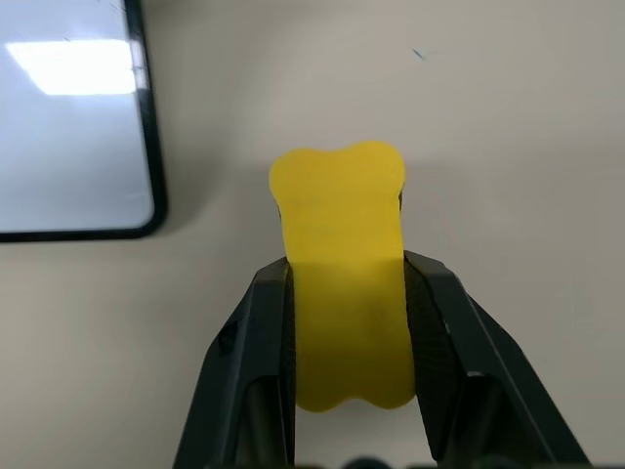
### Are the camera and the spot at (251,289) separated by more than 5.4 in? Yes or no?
No.

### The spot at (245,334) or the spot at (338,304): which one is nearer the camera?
The spot at (245,334).

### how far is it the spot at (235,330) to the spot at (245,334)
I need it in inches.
0.1 in.

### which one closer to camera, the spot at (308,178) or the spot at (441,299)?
The spot at (441,299).

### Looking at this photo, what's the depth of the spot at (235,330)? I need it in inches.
2.7 in.

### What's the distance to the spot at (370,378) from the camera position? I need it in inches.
3.3 in.

